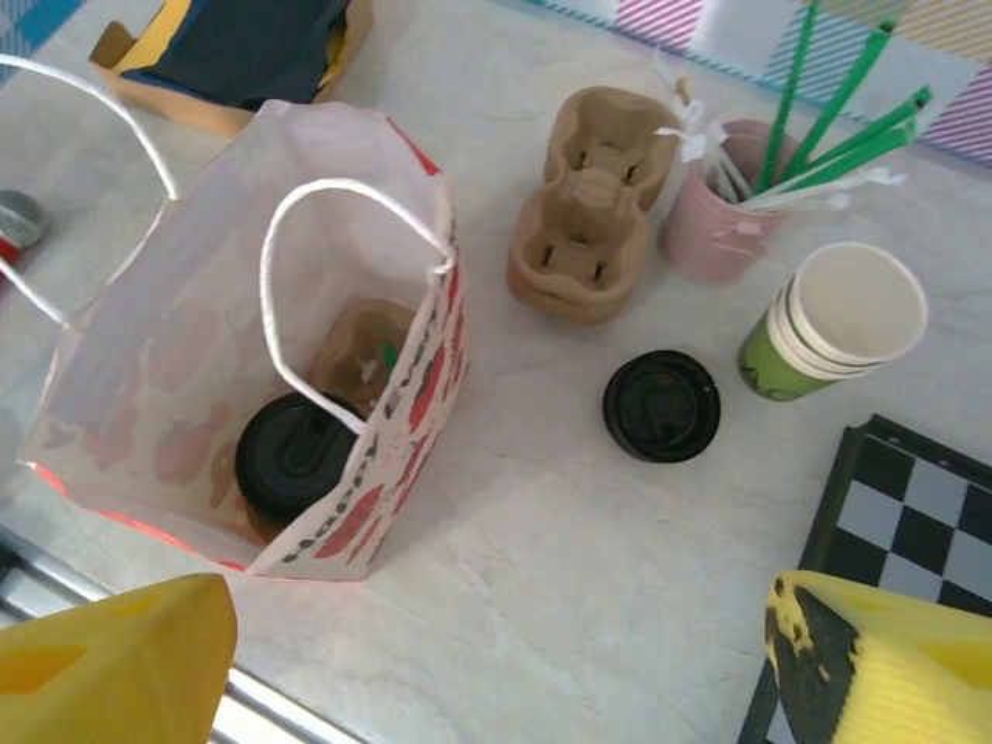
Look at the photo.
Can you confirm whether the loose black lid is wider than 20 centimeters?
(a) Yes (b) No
(b)
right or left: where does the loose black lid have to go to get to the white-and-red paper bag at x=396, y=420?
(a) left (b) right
(a)
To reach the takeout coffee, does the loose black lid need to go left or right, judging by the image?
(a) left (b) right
(a)
